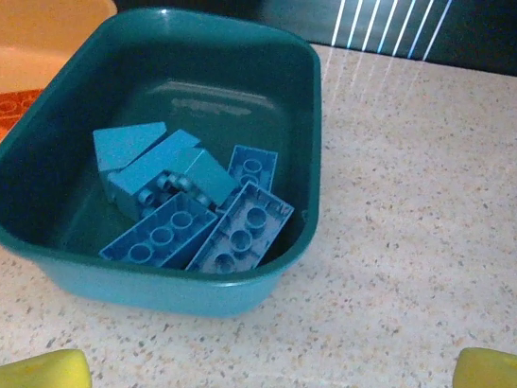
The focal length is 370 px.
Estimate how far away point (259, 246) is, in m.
0.210
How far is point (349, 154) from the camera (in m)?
0.316
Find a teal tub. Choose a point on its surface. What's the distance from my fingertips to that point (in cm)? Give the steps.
Where the fingertips would meet: at (270, 368), depth ≈ 9.3 cm
Teal tub: at (307, 142), depth ≈ 23.6 cm
Forward = object depth - fingertip depth = 23.6 - 9.3 = 14.3 cm
Right of the fingertips ≈ 2.6 cm
Down from the fingertips ≈ -9.1 cm
Straight-line distance = √(forward² + right² + down²) = √(14.3² + 2.6² + (-9.1)²) = 17.1 cm
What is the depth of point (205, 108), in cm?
32.5
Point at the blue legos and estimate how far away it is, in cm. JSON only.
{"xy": [188, 203], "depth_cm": 23.2}
